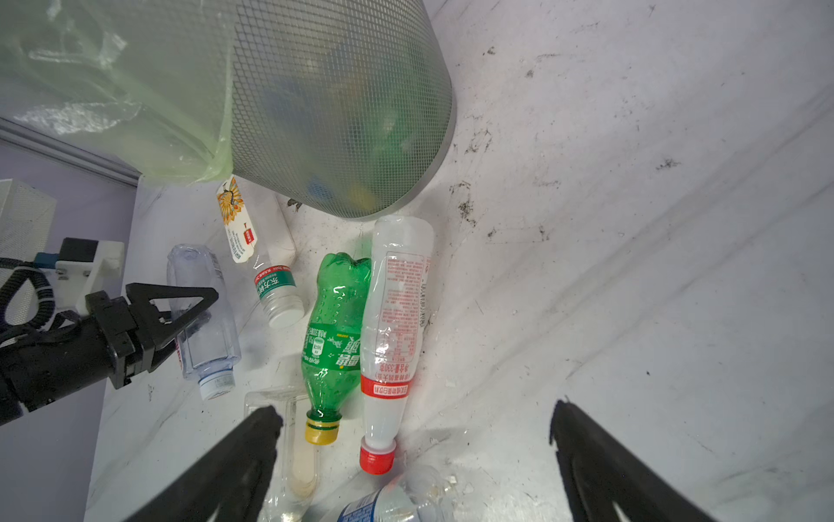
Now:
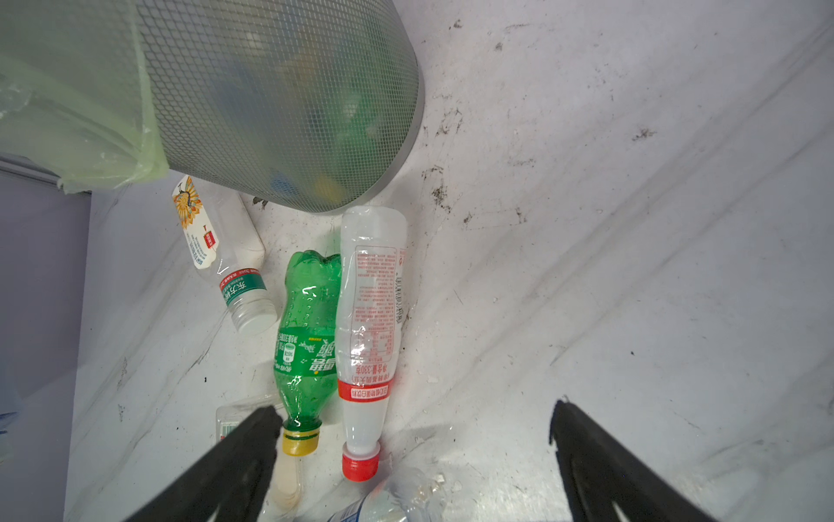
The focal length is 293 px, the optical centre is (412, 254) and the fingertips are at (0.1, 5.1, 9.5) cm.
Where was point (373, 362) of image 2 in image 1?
[396, 361]
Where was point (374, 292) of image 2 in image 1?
[401, 295]
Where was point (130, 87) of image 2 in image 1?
[215, 103]
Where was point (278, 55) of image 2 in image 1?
[331, 78]
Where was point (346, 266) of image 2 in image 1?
[377, 269]
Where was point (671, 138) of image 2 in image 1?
[695, 169]
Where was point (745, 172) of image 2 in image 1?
[767, 206]
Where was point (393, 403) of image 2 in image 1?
[411, 404]
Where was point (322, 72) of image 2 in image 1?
[366, 94]
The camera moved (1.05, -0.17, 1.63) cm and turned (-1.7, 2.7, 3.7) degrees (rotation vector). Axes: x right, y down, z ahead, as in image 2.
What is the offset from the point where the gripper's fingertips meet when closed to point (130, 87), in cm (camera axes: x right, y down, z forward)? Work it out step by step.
In image 1: (215, 103)
Lens distortion: small
Corrected for the turn = (215, 103) rotated by (1.7, -2.7, -3.7) degrees = (181, 101)
Disparity in x = 181 - 130 = 51 px
Pixels from centre = 181 - 412 = -231 px
Depth = (focal length * move right - pixels from centre * move ahead) / disparity = (293 * 1.05 - (-231) * 1.63) / 51 = (307.65 - (-376.53)) / 51 = 684.18 / 51 = 13.4 cm
Right of the camera ~ -13.0 cm
Down from the camera ~ -7.1 cm
Offset = (right, down, depth) - fingertips = (-13.0, -7.1, 13.4) - (0.1, 5.1, 9.5) = (-13.1, -12.2, 3.9) cm
Between the fingers? no
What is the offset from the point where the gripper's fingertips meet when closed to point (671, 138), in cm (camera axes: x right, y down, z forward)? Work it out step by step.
In image 1: (695, 169)
Lens distortion: small
Corrected for the turn = (695, 169) rotated by (1.7, -2.7, -3.7) degrees = (666, 146)
Disparity in y = 146 - 138 = 8 px, too small to triangulate
Depth by eye ~ 20.4 cm
Right of the camera ~ 18.1 cm
Down from the camera ~ -7.6 cm
Offset = (right, down, depth) - fingertips = (18.1, -7.6, 20.4) - (0.1, 5.1, 9.5) = (18.0, -12.7, 10.9) cm
Between the fingers? no
